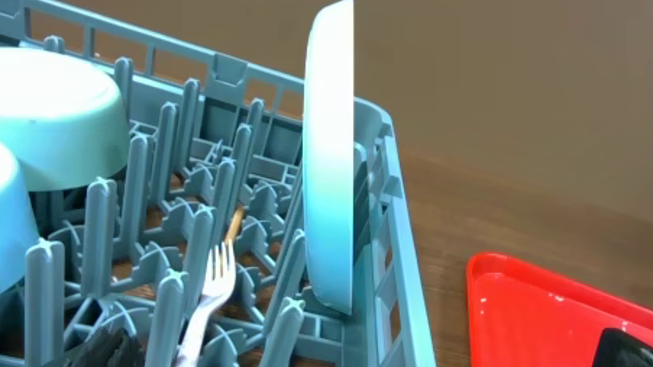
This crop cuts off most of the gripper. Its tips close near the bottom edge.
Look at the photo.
the red serving tray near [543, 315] horizontal side vs hand:
Right
tool tip to the red serving tray along axis:
25.7 centimeters
